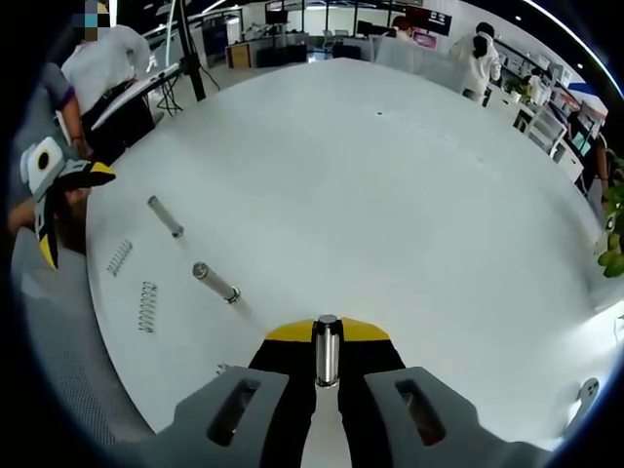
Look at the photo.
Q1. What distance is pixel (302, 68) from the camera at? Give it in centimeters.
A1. 60.8cm.

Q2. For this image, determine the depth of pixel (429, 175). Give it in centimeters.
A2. 25.2cm.

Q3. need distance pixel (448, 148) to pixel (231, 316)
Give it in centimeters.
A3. 40.9cm.

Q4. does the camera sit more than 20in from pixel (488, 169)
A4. No.

